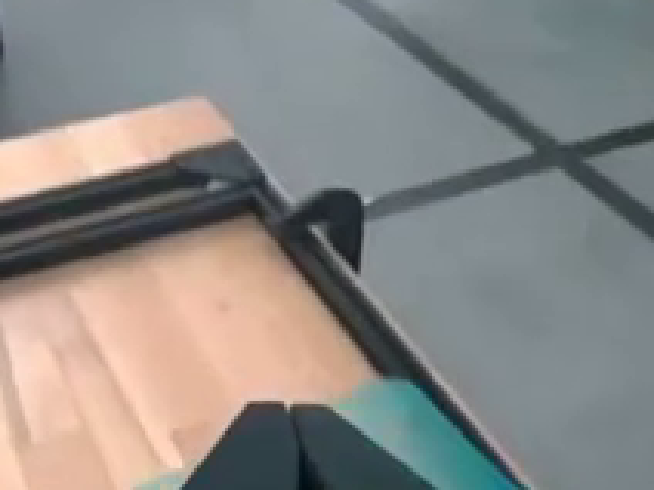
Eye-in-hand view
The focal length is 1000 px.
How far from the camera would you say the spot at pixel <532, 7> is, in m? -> Roughly 3.217 meters.
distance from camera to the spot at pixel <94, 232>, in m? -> Approximately 0.758 meters.
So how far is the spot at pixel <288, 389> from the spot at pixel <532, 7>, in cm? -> Estimated: 276.4 centimeters.
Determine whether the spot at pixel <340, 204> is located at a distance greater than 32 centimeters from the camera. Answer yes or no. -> yes
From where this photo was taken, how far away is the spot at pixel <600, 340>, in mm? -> Somewhere near 2031 millimeters.
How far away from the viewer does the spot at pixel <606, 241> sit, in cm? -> 228.5 centimeters, roughly.
